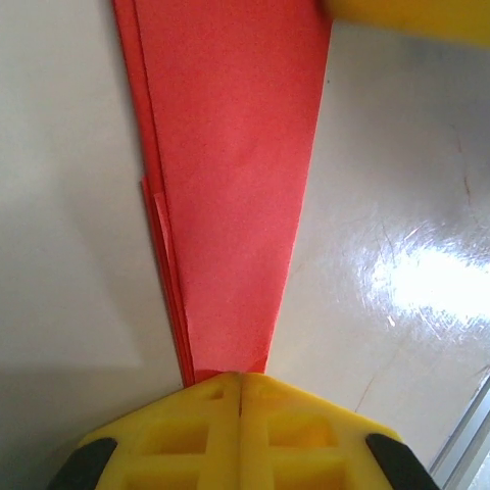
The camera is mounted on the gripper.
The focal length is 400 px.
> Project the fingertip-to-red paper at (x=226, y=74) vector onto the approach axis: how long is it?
1.1 cm.
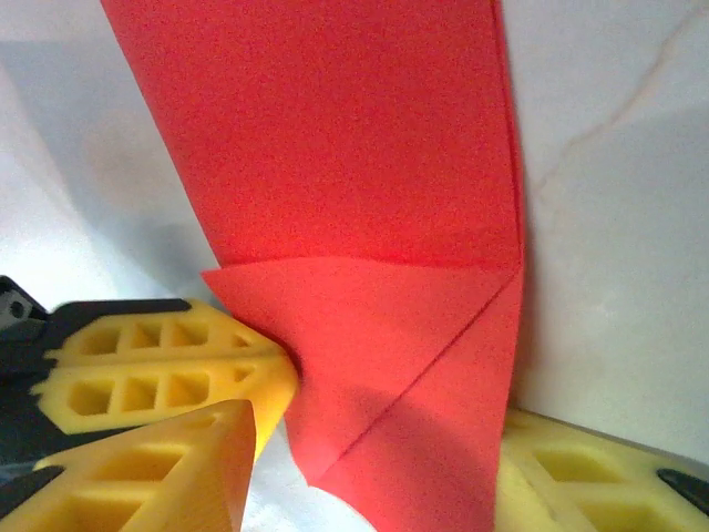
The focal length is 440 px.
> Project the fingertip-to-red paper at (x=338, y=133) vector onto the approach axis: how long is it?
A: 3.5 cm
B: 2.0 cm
B
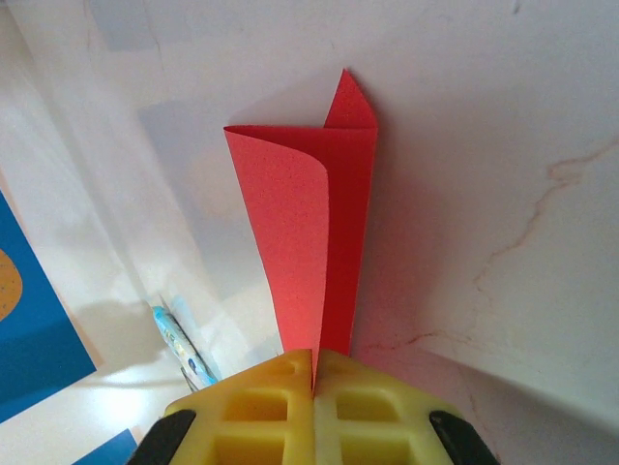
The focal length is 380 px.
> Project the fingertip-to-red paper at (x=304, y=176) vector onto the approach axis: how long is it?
2.6 cm.
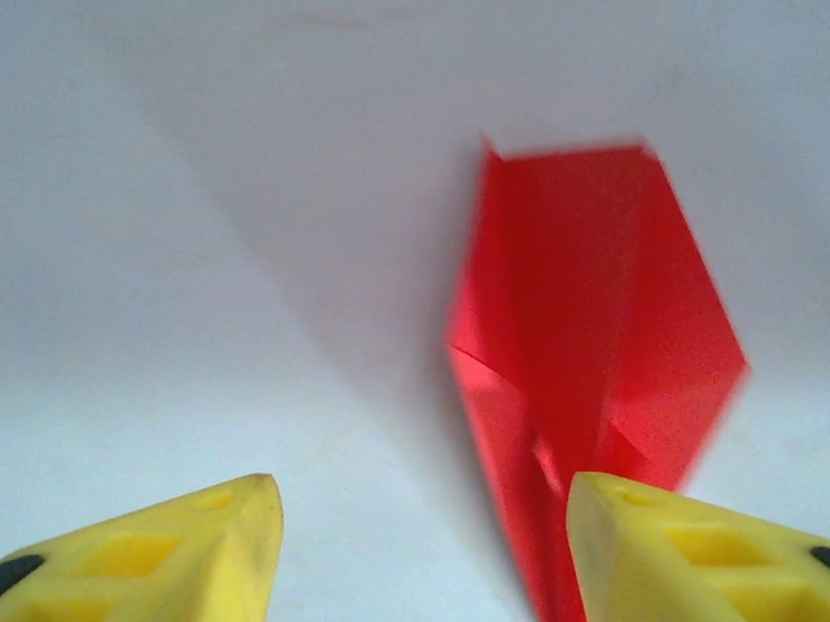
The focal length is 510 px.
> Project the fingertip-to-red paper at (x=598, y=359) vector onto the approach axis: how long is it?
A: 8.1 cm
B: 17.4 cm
A
